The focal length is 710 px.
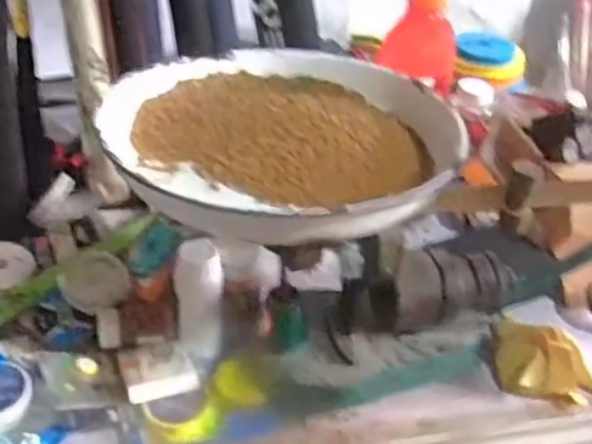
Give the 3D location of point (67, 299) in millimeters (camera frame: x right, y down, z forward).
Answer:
(-212, 72, 655)

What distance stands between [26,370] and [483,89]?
23.29 inches

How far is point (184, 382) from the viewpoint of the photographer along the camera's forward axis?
0.615 meters

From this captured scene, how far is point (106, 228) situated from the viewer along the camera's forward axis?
29.26 inches

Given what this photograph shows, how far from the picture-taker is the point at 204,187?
1.597 ft

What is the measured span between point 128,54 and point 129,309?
11.30 inches

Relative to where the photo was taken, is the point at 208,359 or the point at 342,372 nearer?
the point at 342,372

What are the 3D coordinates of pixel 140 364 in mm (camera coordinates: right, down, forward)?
(-139, 126, 630)

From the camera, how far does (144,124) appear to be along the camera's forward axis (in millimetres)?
550

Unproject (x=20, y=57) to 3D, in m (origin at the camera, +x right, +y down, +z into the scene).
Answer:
(-0.293, -0.174, 0.739)

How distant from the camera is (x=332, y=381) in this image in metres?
0.598

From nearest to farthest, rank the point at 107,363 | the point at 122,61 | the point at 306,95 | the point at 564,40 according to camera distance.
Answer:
the point at 306,95, the point at 107,363, the point at 122,61, the point at 564,40

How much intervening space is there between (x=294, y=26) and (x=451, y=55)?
0.641 feet

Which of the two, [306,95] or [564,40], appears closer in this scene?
[306,95]

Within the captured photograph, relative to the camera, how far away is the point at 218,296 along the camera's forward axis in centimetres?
63.1

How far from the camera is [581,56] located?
1.207m

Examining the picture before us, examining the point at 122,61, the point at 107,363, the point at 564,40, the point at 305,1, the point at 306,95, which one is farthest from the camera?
the point at 564,40

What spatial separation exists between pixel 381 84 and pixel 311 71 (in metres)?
0.068

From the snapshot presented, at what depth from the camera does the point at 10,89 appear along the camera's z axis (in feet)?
2.397

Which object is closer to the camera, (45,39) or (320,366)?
(320,366)

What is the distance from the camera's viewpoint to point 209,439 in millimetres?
591

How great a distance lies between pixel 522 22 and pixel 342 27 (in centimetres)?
35.2

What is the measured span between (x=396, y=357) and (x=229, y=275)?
168 mm
